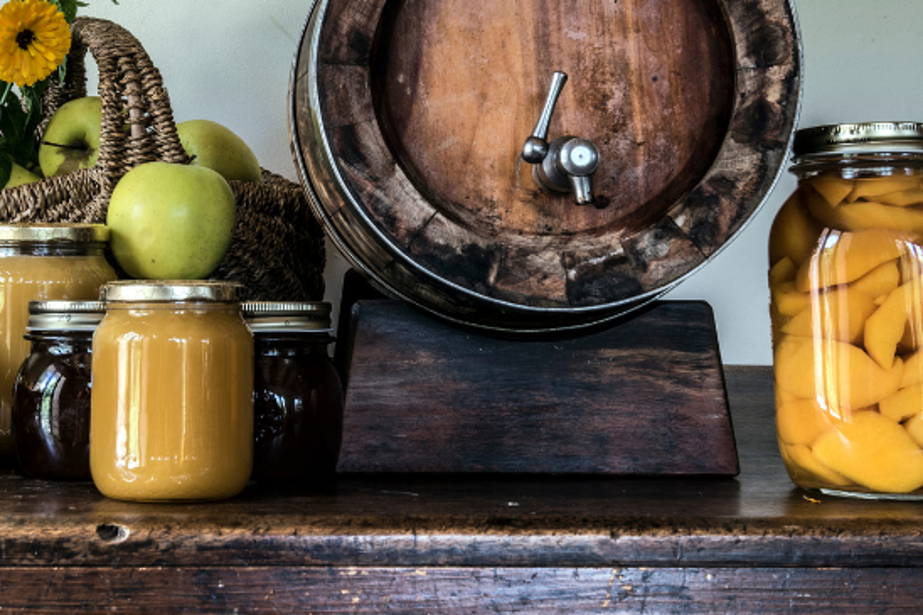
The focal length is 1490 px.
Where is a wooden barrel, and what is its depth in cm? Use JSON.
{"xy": [492, 58], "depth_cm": 70.7}
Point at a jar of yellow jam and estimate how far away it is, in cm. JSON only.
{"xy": [5, 314], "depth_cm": 76.2}
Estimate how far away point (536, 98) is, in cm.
70.4
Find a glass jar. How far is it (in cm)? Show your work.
Pixel: (874, 317)
Edges: (863, 127), (891, 496)
Size in the image = √((891 − 863)² + (496 − 127)²) = 370 px
True size ≈ 16.3 cm
Depth = focal length × true size ÷ size in the image = 1490 × 16.3 ÷ 370 = 65.6 cm
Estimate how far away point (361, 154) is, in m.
0.69
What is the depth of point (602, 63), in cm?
70.9
